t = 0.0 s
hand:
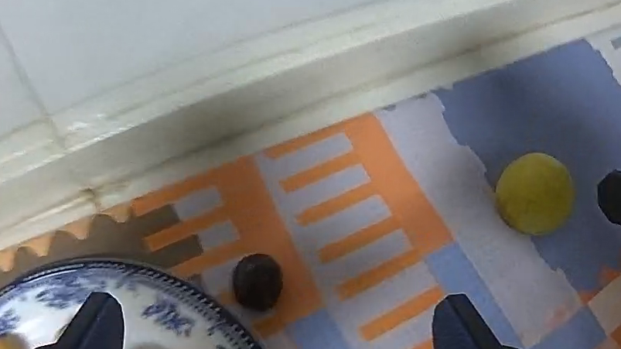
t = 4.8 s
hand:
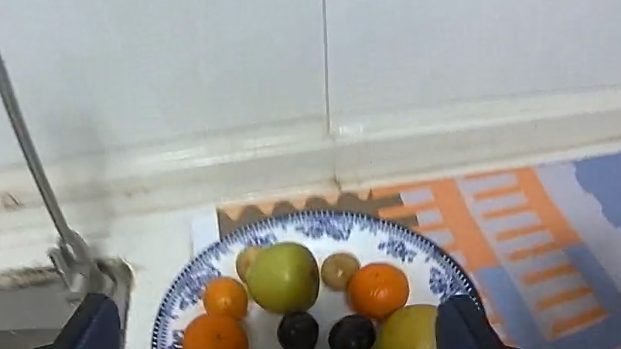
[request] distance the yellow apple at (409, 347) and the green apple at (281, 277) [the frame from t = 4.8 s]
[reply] 90 mm
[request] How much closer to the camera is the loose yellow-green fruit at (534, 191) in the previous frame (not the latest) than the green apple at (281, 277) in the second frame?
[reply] 52 mm
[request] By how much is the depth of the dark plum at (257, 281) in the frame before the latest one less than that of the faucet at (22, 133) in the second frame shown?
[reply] 37 mm
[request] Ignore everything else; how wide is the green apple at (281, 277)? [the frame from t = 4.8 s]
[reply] 47 mm
